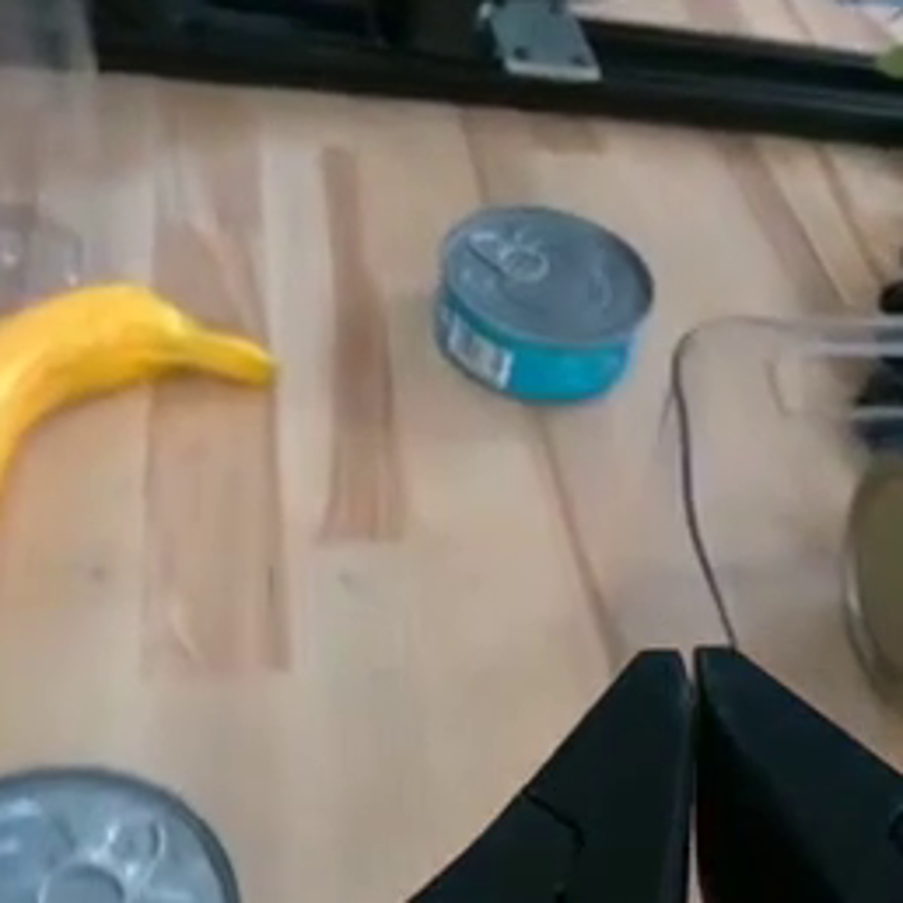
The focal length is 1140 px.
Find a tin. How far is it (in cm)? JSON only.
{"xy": [544, 278], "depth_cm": 44.7}
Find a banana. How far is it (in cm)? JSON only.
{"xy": [106, 334], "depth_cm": 37.8}
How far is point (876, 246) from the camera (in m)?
0.583
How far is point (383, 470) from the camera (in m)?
0.403
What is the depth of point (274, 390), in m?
0.416
